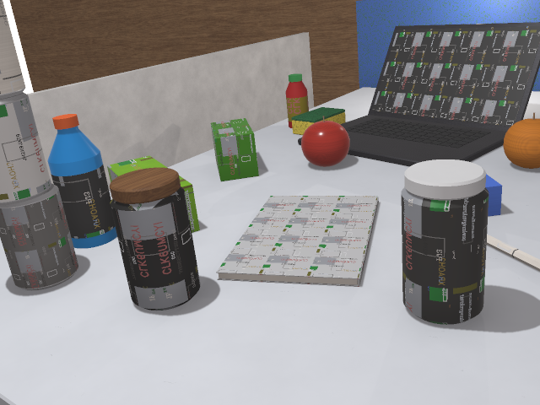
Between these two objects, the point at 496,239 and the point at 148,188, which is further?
the point at 496,239

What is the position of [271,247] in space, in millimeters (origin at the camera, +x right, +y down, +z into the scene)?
(2, 54, 650)

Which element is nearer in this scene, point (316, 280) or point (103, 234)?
point (316, 280)

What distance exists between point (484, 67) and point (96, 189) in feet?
2.50

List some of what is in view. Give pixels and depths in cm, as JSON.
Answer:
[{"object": "bottle", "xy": [296, 97], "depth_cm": 119.3}, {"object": "can", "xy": [38, 241], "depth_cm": 60.9}]

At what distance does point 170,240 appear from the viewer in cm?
53.4

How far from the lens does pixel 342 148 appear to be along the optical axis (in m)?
0.91

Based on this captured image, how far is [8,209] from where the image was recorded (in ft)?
1.94

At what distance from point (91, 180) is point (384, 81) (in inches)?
29.17

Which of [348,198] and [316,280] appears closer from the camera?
[316,280]

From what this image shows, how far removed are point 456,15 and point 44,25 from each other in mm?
4609

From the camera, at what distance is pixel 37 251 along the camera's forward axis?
61.2cm

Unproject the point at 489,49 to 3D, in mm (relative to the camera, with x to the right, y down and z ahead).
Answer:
(423, -295, 1048)

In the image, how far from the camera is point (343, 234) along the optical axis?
26.15 inches

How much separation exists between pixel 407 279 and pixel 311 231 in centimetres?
20.0

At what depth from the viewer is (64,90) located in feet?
3.46

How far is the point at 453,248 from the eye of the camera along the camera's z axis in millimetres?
456

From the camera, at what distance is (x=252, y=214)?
777 mm
